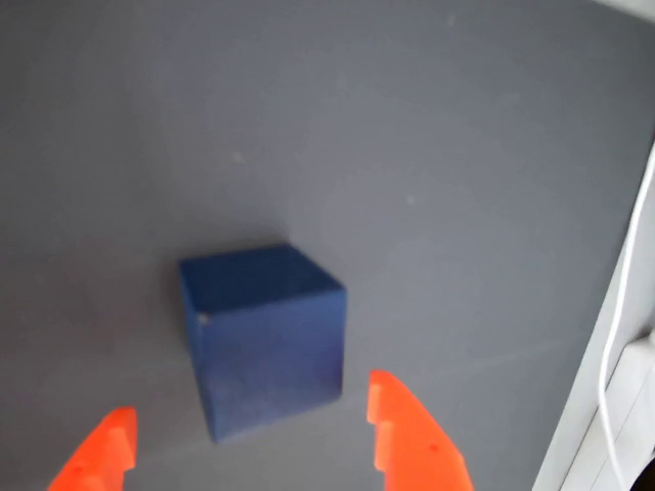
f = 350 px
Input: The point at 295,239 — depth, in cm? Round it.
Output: 20 centimetres
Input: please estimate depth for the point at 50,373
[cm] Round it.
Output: 17 centimetres
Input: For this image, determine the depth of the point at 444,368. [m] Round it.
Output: 0.27 metres
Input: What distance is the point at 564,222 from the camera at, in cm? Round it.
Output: 27 centimetres
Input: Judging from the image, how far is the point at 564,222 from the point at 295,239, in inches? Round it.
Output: 8 inches
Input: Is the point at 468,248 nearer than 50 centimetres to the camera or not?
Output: yep
